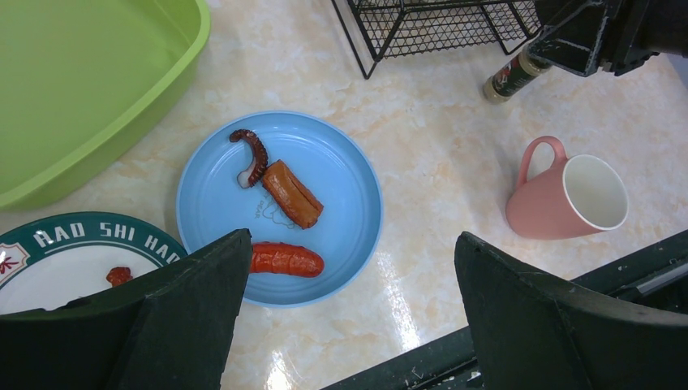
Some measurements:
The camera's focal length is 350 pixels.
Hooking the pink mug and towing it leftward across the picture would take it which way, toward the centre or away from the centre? toward the centre
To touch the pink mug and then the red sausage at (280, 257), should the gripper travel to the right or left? left
